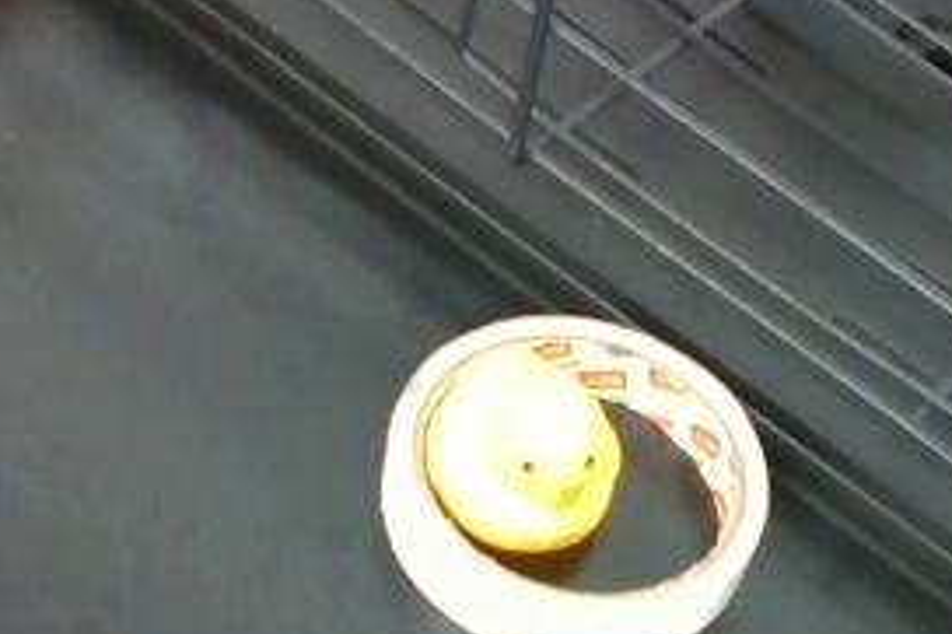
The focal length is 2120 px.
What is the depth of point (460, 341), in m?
0.523
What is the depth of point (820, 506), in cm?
54.1
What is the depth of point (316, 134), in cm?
56.9
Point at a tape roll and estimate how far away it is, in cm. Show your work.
Pixel: (572, 628)
Endpoints: (396, 403), (740, 575)
Apparent span = sqrt((740 - 396)^2 + (575 - 403)^2) = 385 px
Real span: about 9.1 cm
Depth = focal length * real span / apparent span = 2120 * 9.1 / 385 = 50.1 cm
